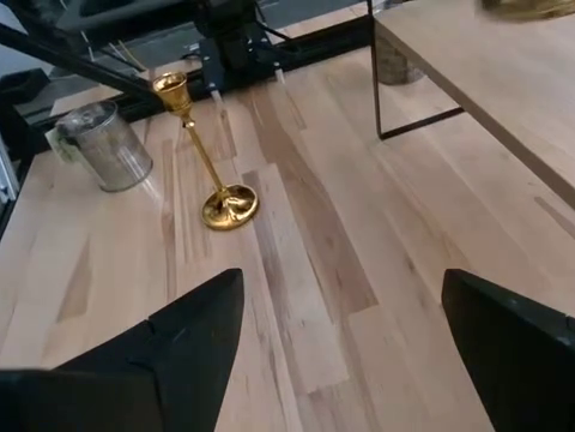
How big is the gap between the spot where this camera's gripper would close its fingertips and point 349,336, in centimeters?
22.6

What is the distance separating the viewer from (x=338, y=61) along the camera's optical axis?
63.8 cm

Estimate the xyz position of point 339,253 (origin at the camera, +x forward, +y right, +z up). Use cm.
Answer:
(37.6, 5.1, -3.7)

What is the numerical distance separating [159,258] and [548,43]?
1.329ft

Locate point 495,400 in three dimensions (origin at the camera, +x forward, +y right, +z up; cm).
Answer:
(7.9, 4.4, -3.9)

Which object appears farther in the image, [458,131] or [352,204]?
[458,131]

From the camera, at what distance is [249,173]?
1.617 ft

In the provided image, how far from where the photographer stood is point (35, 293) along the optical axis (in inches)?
17.40

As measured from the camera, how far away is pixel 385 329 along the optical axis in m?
0.31

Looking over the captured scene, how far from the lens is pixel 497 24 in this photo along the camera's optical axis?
1.006ft

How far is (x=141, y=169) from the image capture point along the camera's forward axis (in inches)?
21.08

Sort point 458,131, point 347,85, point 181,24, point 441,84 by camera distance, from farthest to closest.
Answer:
point 181,24 > point 347,85 > point 458,131 > point 441,84

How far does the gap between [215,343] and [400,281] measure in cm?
28.3

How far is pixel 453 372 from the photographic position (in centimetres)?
27.8

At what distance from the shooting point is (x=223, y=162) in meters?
0.52

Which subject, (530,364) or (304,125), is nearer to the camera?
(530,364)

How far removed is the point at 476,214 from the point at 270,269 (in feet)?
0.68

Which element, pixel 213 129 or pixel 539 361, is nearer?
pixel 539 361

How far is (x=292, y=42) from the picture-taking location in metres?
0.69

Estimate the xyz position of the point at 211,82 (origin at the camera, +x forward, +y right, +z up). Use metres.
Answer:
(0.640, -0.122, 0.217)

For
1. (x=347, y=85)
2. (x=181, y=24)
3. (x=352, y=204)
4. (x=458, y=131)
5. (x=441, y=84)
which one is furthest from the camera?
(x=181, y=24)

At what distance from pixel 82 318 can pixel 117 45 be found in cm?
74.2

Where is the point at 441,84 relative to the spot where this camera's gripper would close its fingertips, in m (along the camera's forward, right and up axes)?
(0.177, 0.098, 0.118)

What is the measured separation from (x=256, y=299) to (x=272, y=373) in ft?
0.24

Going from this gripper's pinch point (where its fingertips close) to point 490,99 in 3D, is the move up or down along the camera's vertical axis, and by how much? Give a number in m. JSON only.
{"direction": "up", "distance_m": 0.095}

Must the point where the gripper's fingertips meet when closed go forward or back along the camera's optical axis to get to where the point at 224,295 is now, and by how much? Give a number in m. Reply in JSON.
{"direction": "back", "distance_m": 0.020}

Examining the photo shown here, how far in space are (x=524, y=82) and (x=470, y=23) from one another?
10.1 cm
